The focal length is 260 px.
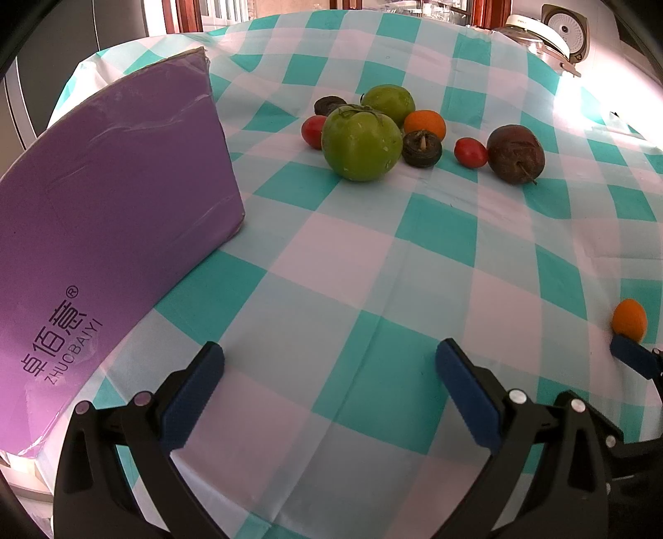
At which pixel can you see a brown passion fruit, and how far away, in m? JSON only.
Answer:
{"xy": [514, 154], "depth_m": 0.186}

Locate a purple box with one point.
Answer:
[112, 216]

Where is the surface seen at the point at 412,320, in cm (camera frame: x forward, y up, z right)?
(11.8, -2.2, 4.0)

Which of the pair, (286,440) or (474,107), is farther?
(474,107)

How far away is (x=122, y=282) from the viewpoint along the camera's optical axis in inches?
4.16

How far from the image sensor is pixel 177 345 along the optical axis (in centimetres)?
11.1

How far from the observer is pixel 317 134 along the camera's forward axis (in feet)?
0.730

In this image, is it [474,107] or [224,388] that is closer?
[224,388]

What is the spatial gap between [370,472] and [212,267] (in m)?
0.135

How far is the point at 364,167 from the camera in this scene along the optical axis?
0.177 metres

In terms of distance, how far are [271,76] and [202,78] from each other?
11.28 inches

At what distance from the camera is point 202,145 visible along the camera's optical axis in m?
0.114

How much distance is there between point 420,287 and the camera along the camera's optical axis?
129mm

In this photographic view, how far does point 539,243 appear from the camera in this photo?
149 mm

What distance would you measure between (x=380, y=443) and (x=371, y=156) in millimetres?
176

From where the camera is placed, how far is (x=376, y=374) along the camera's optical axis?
103 mm

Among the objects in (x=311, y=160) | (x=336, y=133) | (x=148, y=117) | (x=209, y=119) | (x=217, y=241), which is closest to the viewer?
(x=148, y=117)

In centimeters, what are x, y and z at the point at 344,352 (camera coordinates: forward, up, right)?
(11.0, -3.5, 0.6)

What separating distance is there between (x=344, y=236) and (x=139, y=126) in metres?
0.130
